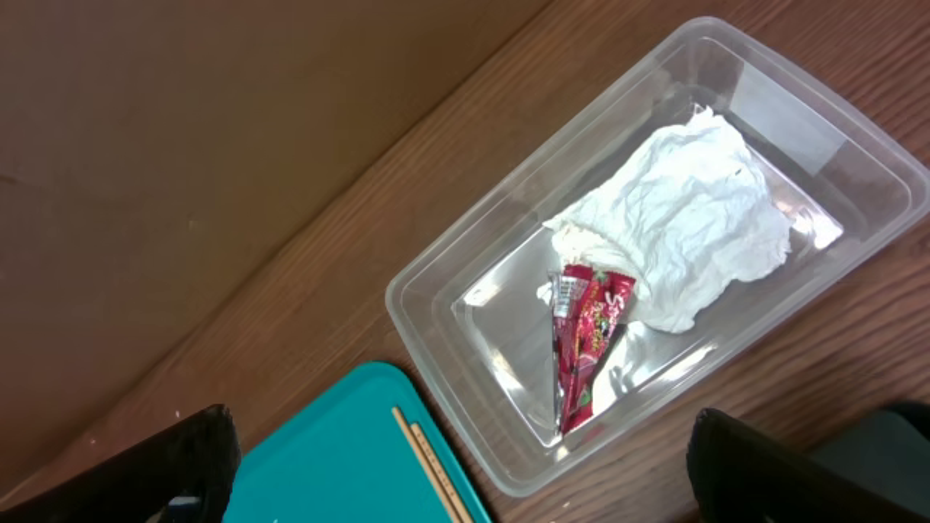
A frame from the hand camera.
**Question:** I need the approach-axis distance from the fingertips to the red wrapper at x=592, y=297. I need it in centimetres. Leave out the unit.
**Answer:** 24.8

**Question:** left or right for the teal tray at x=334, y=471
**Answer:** left

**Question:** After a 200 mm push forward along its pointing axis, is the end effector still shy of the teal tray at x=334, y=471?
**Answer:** Yep

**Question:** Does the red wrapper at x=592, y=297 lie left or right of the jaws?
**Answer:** right

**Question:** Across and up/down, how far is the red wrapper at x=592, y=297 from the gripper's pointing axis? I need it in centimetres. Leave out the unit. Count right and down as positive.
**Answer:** [9.9, 10.6]

